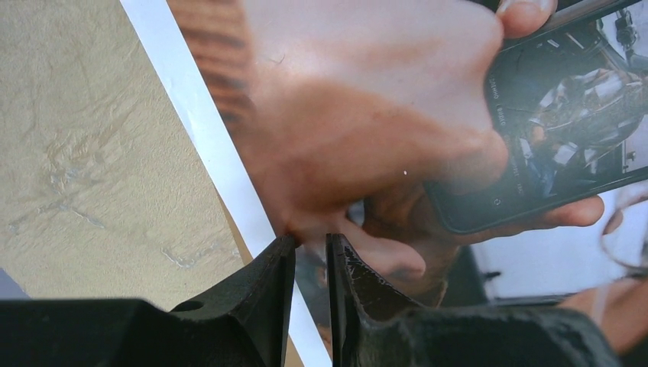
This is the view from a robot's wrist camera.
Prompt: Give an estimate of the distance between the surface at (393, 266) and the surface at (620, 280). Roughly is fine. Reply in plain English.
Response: Roughly 0.10 meters.

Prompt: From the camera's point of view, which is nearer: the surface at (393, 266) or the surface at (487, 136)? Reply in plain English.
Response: That's the surface at (487, 136).

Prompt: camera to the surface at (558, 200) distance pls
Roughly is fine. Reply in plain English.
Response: It's 0.13 meters away.

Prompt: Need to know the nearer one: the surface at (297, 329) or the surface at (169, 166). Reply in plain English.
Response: That's the surface at (169, 166).

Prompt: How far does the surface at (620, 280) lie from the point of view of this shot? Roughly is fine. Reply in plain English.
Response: Depth: 0.14 meters.

